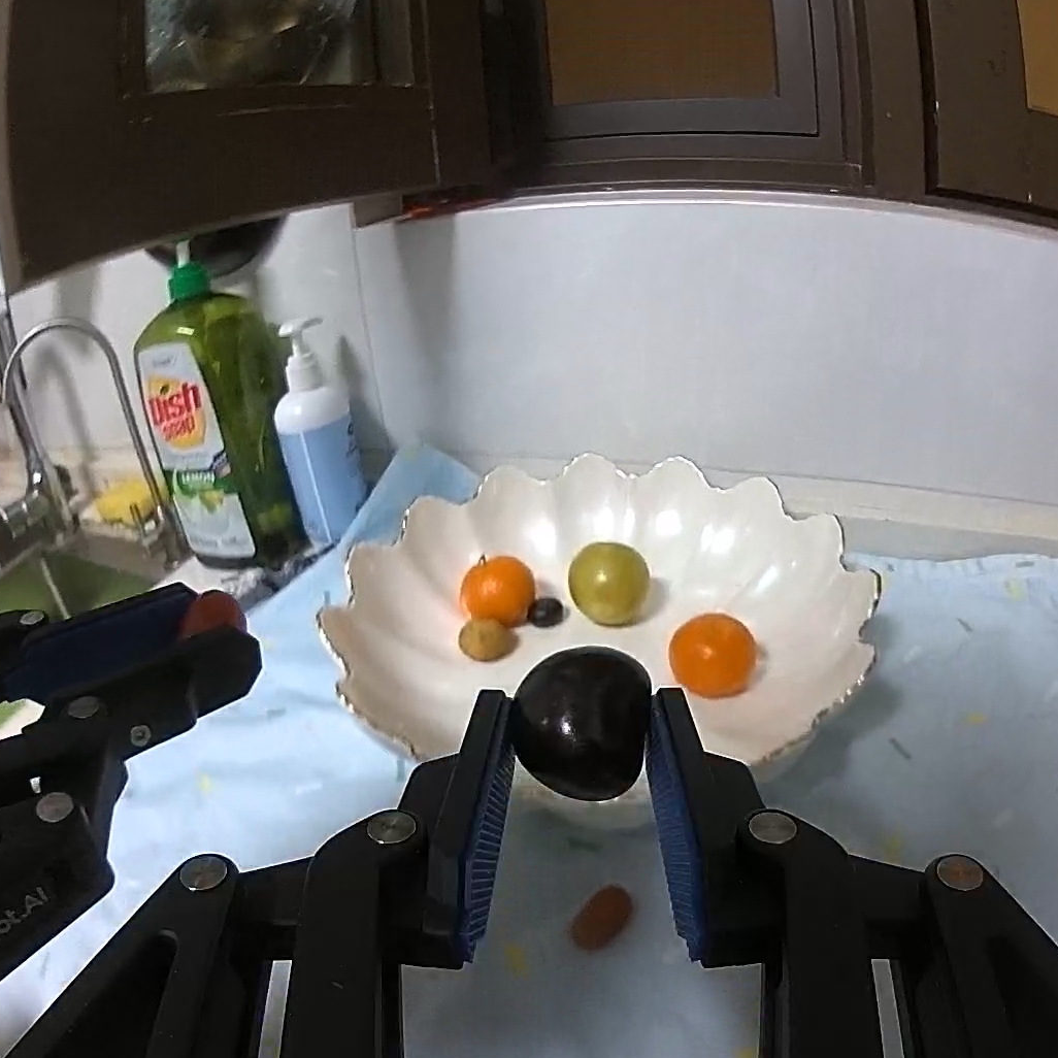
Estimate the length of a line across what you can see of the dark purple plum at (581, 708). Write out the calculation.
Actual size: about 2.9 cm
Edges: (573, 799), (587, 646)
Size in the image = sqrt((587 - 573)^2 + (799 - 646)^2) = 154 px
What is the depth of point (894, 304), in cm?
34.7
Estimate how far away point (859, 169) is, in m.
0.408
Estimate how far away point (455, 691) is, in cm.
33.5
